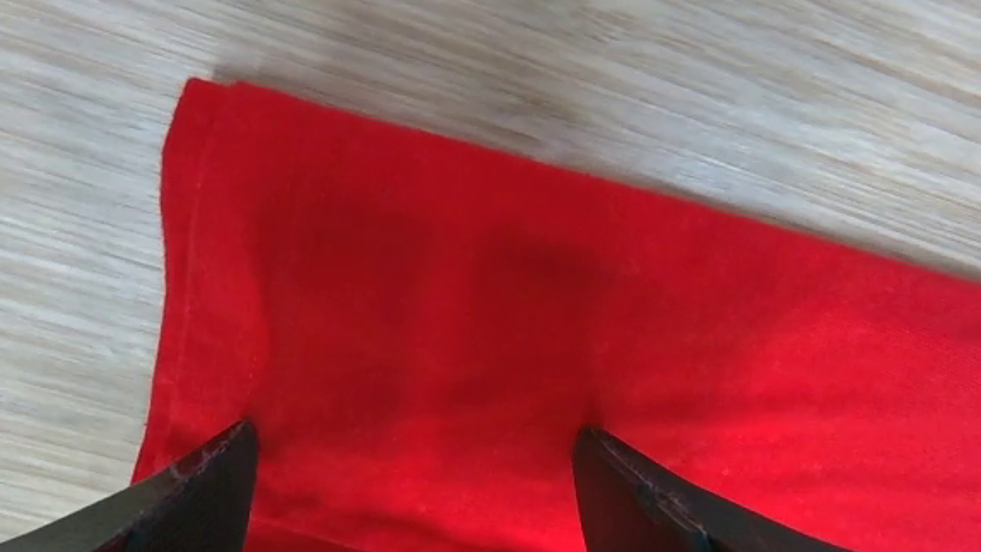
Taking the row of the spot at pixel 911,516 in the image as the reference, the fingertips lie above it.
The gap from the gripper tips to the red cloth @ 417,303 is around 1.3 inches.
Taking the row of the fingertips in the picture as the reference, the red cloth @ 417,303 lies above it.
